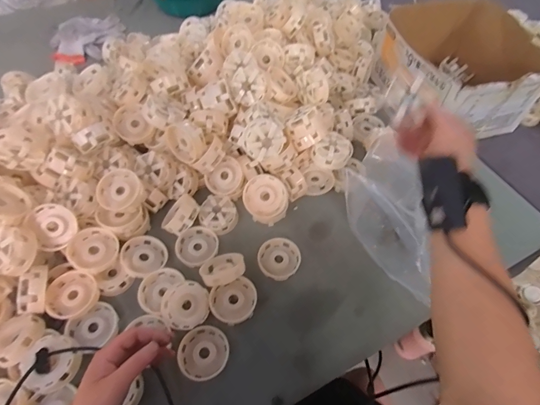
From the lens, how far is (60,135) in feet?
1.76

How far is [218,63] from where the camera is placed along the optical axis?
630 mm

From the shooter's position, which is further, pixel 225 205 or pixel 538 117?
pixel 538 117

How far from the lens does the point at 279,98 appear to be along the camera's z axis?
603 millimetres

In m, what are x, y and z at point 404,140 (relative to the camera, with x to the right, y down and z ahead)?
(0.159, -0.073, 0.387)

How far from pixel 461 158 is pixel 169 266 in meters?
0.43

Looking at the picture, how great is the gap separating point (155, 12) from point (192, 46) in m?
0.42

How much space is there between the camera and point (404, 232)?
0.50 m

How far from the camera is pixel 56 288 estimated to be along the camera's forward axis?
19.29 inches

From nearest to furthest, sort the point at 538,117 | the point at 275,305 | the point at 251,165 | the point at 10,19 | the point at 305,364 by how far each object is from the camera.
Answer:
the point at 305,364 → the point at 275,305 → the point at 251,165 → the point at 538,117 → the point at 10,19

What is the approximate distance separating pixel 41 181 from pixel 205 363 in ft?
1.29

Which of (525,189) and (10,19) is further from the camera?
(10,19)

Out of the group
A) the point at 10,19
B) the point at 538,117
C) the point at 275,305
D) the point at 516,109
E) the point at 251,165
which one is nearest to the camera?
the point at 275,305

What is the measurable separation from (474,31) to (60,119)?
0.86m

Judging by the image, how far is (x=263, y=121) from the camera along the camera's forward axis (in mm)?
527

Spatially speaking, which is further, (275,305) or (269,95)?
(269,95)

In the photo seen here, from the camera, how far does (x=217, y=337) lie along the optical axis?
1.560ft

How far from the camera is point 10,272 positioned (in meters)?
0.45

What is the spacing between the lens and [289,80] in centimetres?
64.7

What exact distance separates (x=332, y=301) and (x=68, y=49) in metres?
0.88

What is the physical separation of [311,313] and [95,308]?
0.32m

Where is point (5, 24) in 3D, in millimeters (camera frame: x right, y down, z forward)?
(-797, -537, 1012)

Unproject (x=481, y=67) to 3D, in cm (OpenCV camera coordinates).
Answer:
(49.1, -31.2, 75.8)
